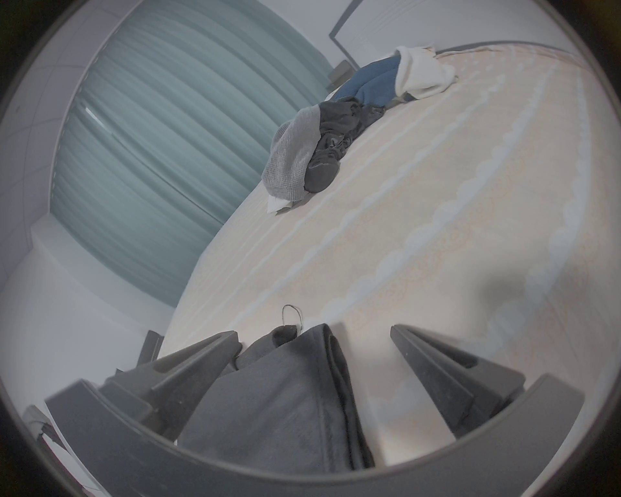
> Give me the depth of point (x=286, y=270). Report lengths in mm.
Around 204 mm.
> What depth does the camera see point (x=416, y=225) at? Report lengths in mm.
Around 113 mm.
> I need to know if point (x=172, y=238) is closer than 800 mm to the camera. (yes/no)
No.
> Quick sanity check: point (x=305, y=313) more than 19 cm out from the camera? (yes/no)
No.
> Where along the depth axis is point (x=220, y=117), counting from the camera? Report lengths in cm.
Around 102.1 cm.
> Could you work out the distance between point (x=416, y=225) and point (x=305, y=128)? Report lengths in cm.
Around 25.3 cm.
